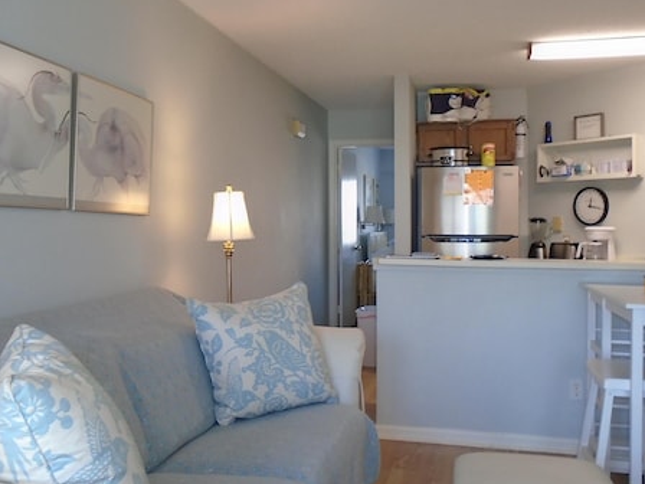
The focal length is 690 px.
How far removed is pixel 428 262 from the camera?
3921 millimetres

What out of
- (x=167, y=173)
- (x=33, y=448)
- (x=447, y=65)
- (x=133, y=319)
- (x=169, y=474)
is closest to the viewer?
(x=33, y=448)

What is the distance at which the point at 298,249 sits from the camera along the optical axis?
5872 millimetres

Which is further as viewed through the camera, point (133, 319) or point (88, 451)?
point (133, 319)

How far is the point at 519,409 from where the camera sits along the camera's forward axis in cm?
386

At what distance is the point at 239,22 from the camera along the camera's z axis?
3.90m

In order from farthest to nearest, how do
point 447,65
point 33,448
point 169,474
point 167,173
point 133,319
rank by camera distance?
point 447,65 > point 167,173 > point 133,319 > point 169,474 > point 33,448

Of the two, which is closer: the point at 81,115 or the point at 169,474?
the point at 169,474

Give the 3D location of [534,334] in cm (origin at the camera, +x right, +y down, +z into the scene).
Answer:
(115, 50, 382)

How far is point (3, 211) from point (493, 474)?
172 cm

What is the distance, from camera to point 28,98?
229cm

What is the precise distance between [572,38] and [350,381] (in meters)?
2.81

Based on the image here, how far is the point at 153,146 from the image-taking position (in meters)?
3.25

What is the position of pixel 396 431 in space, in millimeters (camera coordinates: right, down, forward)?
(418, 1072, 3971)

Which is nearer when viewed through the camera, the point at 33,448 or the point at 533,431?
the point at 33,448

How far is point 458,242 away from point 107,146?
11.7ft

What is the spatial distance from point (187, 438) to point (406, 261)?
204 cm

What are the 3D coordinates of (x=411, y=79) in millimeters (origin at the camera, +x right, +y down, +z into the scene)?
(709, -1302, 5505)

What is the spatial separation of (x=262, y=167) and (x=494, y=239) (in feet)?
6.68

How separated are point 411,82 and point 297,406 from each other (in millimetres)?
3637

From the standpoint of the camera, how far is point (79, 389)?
133 cm

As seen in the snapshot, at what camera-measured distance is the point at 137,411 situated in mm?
2033

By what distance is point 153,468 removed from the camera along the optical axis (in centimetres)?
201
